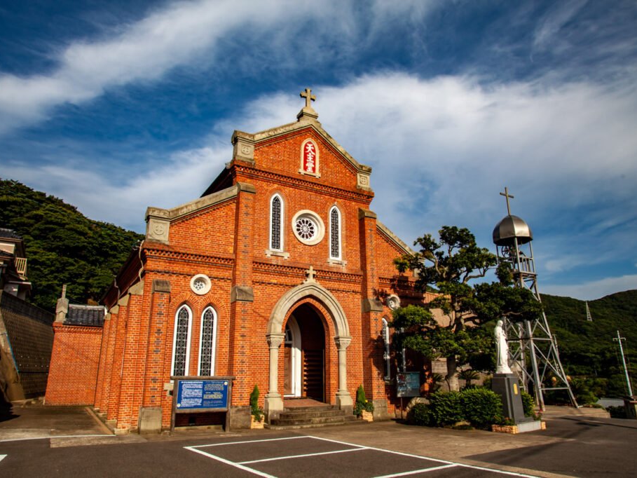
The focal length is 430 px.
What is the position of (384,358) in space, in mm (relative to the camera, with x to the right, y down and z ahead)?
(2698, 4891, 17692)

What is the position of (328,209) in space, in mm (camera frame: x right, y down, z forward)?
(417, -1234, 18342)

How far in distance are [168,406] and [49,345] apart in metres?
22.5

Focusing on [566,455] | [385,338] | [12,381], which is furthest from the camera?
[12,381]

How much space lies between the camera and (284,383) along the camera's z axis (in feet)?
57.5

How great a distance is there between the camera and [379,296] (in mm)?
18318

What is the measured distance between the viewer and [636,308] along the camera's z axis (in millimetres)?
67609

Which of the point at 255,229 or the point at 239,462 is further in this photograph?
the point at 255,229

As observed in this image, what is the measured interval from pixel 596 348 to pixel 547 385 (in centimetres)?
1725

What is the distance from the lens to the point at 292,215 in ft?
57.0

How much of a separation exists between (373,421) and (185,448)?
8016 mm

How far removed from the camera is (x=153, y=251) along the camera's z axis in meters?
14.5

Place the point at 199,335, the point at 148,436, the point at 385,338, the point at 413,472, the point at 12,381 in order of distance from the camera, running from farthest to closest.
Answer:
1. the point at 12,381
2. the point at 385,338
3. the point at 199,335
4. the point at 148,436
5. the point at 413,472

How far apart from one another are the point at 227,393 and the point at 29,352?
1902cm

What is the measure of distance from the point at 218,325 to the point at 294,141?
8.19 meters

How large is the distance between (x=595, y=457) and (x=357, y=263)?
10.6 meters

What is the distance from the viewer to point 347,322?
17.4 meters

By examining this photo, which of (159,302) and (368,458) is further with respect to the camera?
(159,302)

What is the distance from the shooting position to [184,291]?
48.5 feet

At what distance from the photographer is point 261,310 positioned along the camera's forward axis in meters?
15.7

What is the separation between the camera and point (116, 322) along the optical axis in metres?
17.0

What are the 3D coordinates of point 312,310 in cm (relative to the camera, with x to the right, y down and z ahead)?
(-26, 298, 1813)

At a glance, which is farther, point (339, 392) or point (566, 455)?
point (339, 392)
